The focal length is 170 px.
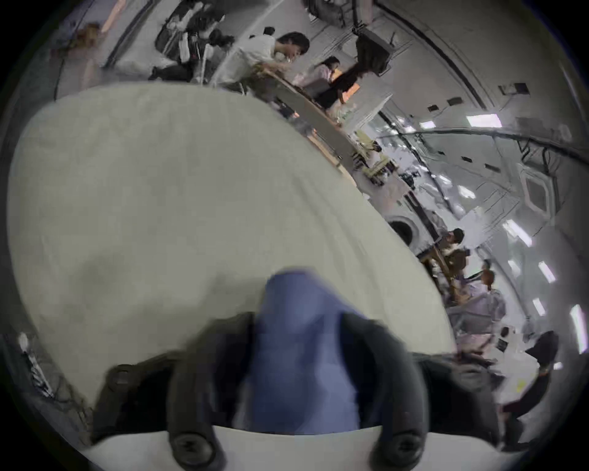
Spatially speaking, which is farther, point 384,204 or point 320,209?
point 384,204

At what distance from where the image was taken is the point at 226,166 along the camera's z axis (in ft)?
0.806

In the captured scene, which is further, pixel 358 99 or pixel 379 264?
pixel 358 99

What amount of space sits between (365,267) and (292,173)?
0.909ft

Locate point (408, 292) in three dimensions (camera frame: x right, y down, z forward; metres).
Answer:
(0.403, 0.199, 0.514)

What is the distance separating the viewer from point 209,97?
368 millimetres

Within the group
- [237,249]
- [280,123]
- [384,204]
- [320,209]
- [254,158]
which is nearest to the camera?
[237,249]

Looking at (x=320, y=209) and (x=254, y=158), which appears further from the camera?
(x=320, y=209)

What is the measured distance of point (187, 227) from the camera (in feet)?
0.508

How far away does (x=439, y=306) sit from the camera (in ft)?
2.806

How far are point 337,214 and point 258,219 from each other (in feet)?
0.869

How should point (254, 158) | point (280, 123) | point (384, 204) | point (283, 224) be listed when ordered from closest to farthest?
point (283, 224), point (254, 158), point (280, 123), point (384, 204)

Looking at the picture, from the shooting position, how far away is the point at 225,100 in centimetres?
43.0

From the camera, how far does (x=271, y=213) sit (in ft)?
0.836

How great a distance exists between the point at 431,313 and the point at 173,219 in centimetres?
99.4

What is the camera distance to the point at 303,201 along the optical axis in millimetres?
349

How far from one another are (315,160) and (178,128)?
527 mm

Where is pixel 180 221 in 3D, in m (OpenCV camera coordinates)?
(-0.116, -0.015, 0.153)

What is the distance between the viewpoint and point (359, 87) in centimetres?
400.9

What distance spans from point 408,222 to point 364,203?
31.03 inches

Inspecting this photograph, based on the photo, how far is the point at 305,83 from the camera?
0.948 meters

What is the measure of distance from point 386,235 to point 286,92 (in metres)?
1.102

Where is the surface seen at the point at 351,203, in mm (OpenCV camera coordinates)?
(212, -120, 620)
